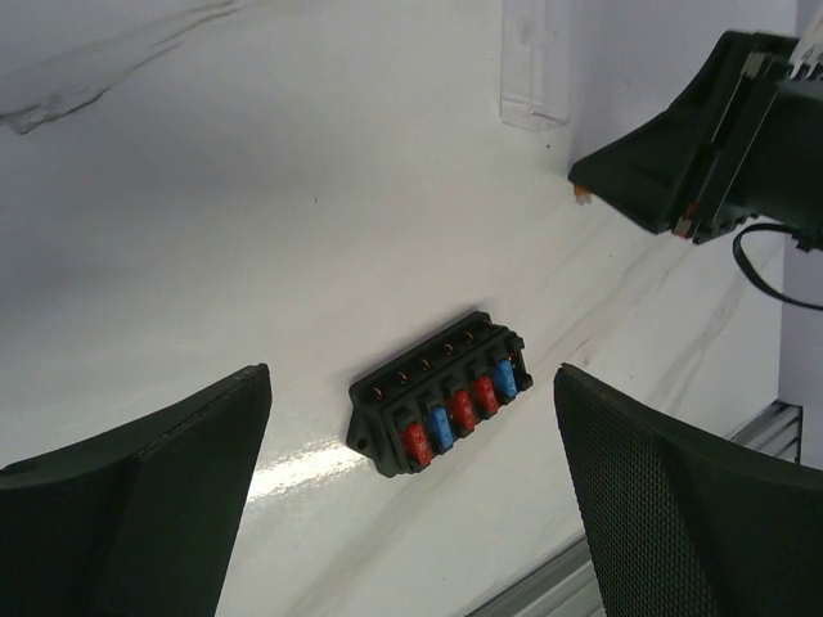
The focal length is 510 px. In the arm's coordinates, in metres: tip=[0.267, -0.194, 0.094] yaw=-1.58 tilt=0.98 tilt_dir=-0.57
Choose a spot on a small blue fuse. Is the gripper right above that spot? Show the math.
Small blue fuse: at (439, 424)
Where the gripper would land: (275, 337)
Gap right in the picture ~ 0.060 m
Gap up in the picture ~ -0.041 m
Picture right, in the arm's axes = (cos(yaw), sin(yaw)) = (cos(-1.58), sin(-1.58)) = (-0.009, -1.000)
Picture up, in the arm's axes = (-sin(yaw), cos(yaw)) = (1.000, -0.009)
Move = gap right * picture right + gap up * picture up = 0.060 * (-0.009, -1.000) + (-0.041) * (1.000, -0.009) = (-0.042, -0.060) m
New position = tip + move = (0.267, -0.194) + (-0.042, -0.060) = (0.225, -0.254) m
Distance to move = sqrt((-0.042)**2 + (-0.060)**2) = 0.073 m
Lined up (within 0.02 m)? 0.073 >= 0.02, so no
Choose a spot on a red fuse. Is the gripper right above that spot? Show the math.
Red fuse: at (416, 444)
Where the gripper would land: (275, 337)
Gap right in the picture ~ 0.048 m
Gap up in the picture ~ -0.049 m
Picture right, in the arm's axes = (cos(yaw), sin(yaw)) = (cos(-1.58), sin(-1.58)) = (-0.009, -1.000)
Picture up, in the arm's axes = (-sin(yaw), cos(yaw)) = (1.000, -0.009)
Move = gap right * picture right + gap up * picture up = 0.048 * (-0.009, -1.000) + (-0.049) * (1.000, -0.009) = (-0.049, -0.048) m
New position = tip + move = (0.267, -0.194) + (-0.049, -0.048) = (0.218, -0.242) m
Distance to move = sqrt((-0.049)**2 + (-0.048)**2) = 0.069 m
Lined up (within 0.02 m)? 0.069 >= 0.02, so no
